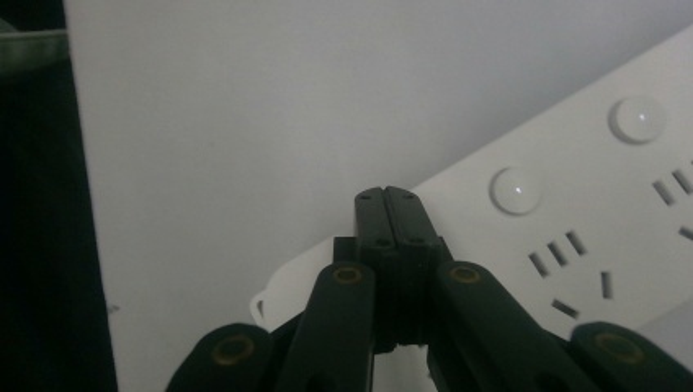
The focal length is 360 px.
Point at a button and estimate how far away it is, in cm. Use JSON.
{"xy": [515, 183], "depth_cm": 10.9}
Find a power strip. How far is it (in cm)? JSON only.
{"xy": [561, 208], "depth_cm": 10.8}
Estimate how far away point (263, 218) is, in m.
0.15
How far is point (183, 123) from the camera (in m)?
0.16
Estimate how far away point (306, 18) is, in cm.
15.7
